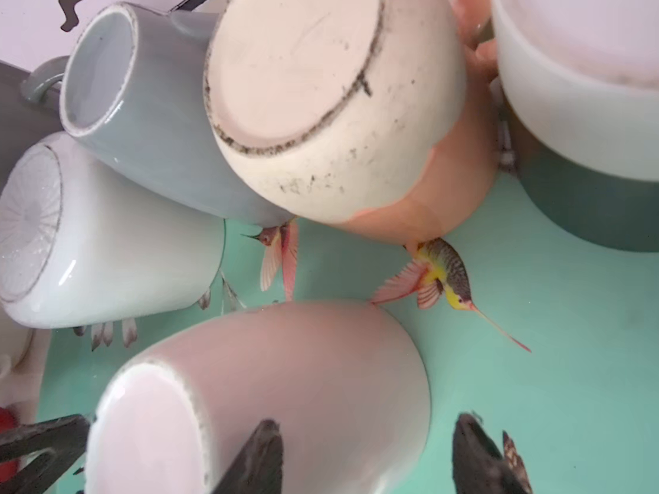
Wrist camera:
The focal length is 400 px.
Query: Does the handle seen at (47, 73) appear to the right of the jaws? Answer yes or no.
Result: no
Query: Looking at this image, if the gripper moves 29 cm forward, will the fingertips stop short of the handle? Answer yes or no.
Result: no
